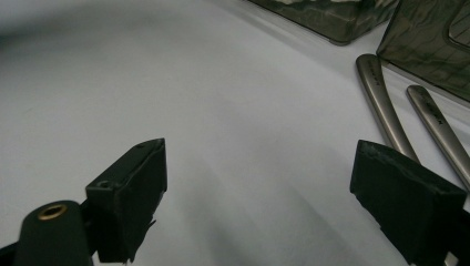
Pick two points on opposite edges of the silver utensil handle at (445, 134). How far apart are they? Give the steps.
Actual size ~ 1.1 cm
Edges: (436, 140), (452, 130)
Size in the image = sqrt((452 - 436)**2 + (140 - 130)**2) = 19 px
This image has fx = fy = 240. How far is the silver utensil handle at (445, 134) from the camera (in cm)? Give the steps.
Depth = focal length * actual size / size in the image = 240 * 1.1 / 19 = 13.9 cm
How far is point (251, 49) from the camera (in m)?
0.207
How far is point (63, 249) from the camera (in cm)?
5.0
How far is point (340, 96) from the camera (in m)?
0.164
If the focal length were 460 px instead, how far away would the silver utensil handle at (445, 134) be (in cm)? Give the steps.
Depth = focal length * actual size / size in the image = 460 * 1.1 / 19 = 26.6 cm
